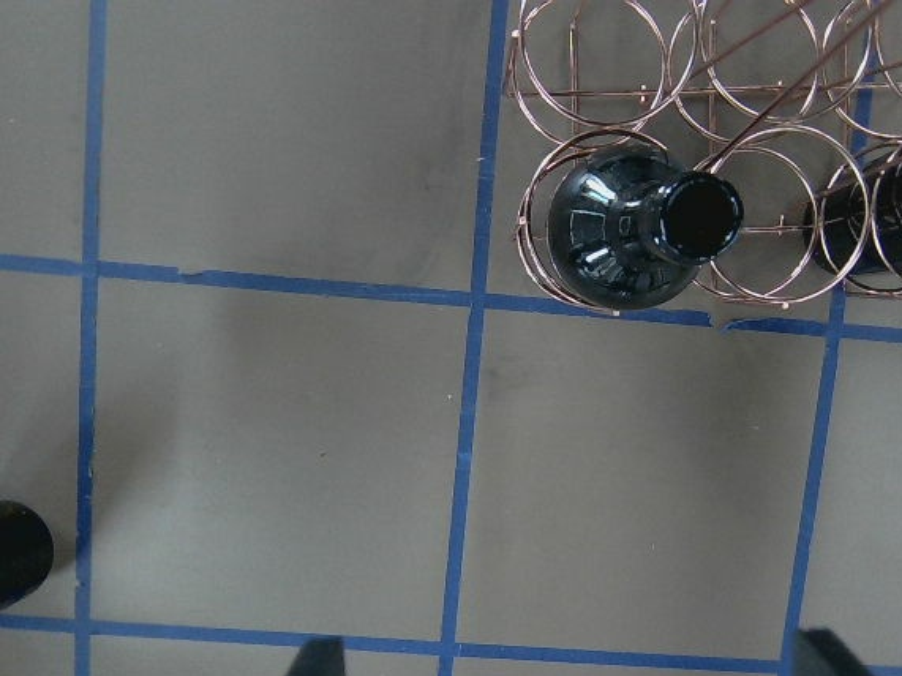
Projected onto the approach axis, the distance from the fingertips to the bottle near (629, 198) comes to 133 millimetres.
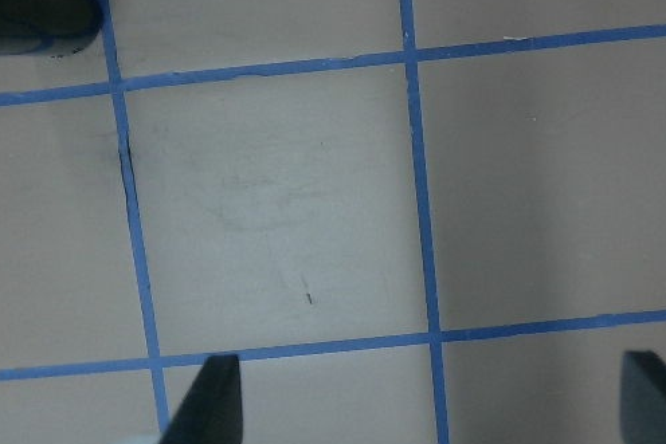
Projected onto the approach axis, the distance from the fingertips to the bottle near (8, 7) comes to 234 millimetres.
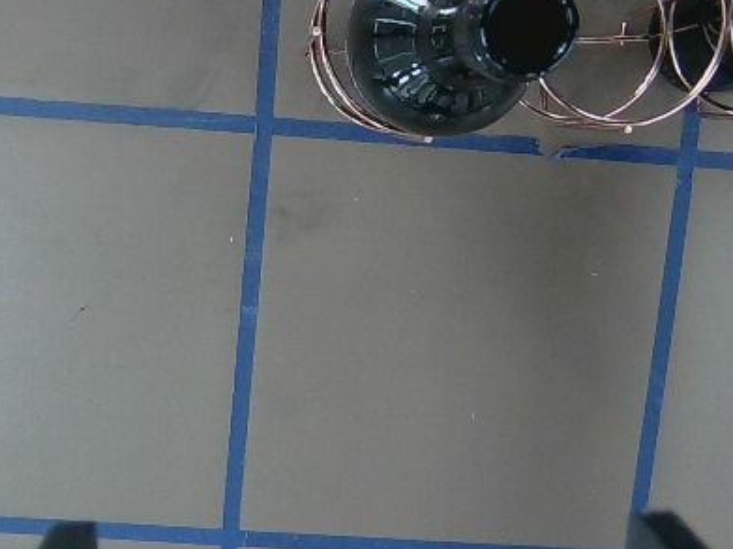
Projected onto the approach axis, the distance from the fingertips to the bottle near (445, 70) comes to 137 millimetres.
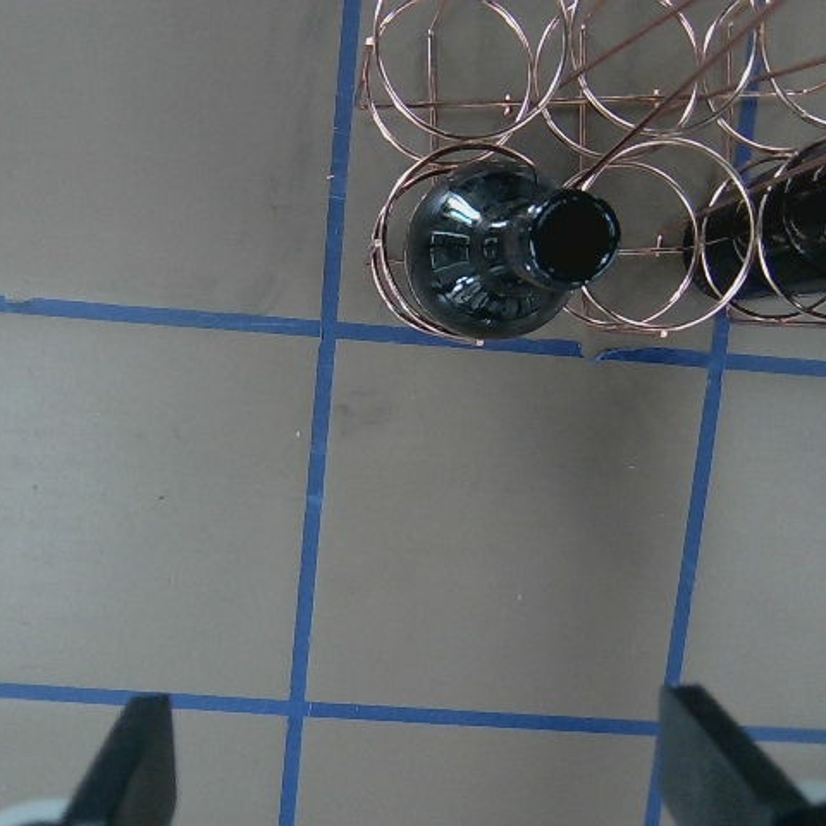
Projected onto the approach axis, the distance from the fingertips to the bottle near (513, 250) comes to 88 millimetres.
